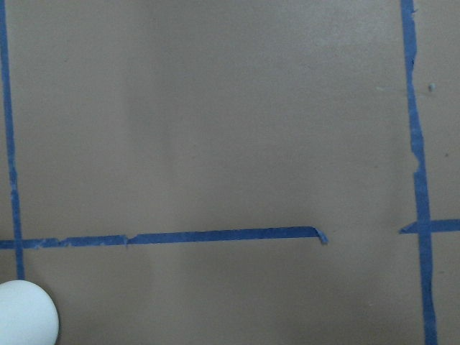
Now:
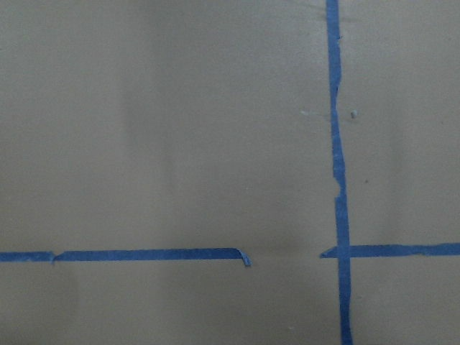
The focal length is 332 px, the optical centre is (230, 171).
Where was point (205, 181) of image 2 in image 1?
[278, 161]
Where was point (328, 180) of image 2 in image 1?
[406, 155]
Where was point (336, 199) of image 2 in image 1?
[414, 174]
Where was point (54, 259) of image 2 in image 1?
[127, 243]
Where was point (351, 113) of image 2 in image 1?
[429, 87]
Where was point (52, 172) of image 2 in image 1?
[124, 157]
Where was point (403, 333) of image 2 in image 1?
out of view
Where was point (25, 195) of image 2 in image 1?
[98, 181]
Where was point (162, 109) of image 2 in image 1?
[232, 91]
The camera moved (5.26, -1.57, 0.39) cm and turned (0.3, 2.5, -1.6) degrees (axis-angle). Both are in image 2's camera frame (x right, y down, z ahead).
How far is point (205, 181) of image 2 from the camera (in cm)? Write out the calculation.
Same point in image 1: (278, 161)
Lens distortion: small
Corrected for the turn = (278, 161) rotated by (-0.3, -2.5, 1.6) degrees = (264, 164)
Shift in x = 264 - 205 = 59 px
Pixels from centre = 264 - 230 = 34 px
Depth = (focal length * move right - pixels from centre * move ahead) / shift = (332 * 5.26 - 34 * 0.39) / 59 = (1746.32 - 13.26) / 59 = 1733.06 / 59 = 29.4 cm
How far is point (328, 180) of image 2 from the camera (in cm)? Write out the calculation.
Same point in image 1: (406, 155)
Lens distortion: small
Corrected for the turn = (406, 155) rotated by (-0.3, -2.5, 1.6) degrees = (388, 162)
Shift in x = 388 - 328 = 60 px
Pixels from centre = 388 - 230 = 158 px
Depth = (focal length * move right - pixels from centre * move ahead) / shift = (332 * 5.26 - 158 * 0.39) / 60 = (1746.32 - 61.62) / 60 = 1684.7 / 60 = 28.1 cm
